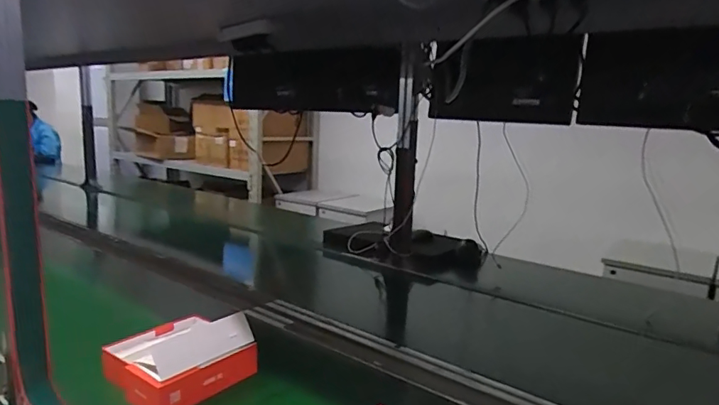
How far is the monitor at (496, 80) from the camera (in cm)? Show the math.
Edges: (432, 73), (578, 79)
Physical size ≈ 35.7 cm
Size in pixels = √((578 − 432)² + (79 − 73)²) = 146 px
Focal length ≈ 490 px
Depth = focal length × physical size / size in pixels = 490 × 35.7 / 146 = 119.8 cm
